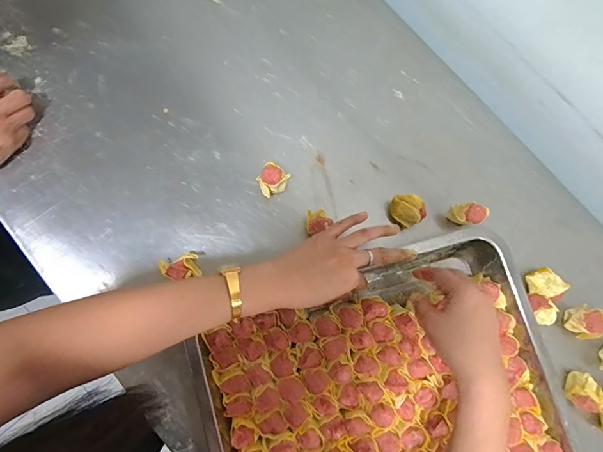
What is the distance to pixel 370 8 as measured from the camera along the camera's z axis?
0.550m

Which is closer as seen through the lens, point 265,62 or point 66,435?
point 265,62

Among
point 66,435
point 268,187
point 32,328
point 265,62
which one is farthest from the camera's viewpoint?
point 66,435

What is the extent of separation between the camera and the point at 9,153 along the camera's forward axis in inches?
17.99

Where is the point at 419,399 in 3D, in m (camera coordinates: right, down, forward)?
(0.134, 0.198, 0.428)

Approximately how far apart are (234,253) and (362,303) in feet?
0.569

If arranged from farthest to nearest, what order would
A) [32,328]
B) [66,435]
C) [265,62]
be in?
[66,435] → [265,62] → [32,328]

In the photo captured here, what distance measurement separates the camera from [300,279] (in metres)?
0.368

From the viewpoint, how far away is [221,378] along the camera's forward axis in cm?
42.3

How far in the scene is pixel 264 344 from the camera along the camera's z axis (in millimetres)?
422

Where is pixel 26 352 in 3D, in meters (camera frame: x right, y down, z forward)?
(-0.191, 0.088, 0.248)

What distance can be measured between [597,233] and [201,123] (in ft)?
1.843

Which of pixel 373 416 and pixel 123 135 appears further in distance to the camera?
pixel 123 135

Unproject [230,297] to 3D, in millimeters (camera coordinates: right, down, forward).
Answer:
(-65, 65, 334)

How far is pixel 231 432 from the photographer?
0.414 metres

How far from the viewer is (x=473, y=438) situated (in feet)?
0.971

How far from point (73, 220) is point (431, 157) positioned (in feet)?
1.636

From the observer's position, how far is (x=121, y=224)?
0.472 m

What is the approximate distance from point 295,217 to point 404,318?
0.595 ft

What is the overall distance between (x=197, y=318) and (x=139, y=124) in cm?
30.6

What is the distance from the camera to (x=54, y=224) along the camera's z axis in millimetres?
468

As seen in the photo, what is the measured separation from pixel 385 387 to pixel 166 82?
1.599 feet

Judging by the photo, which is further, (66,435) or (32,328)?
(66,435)
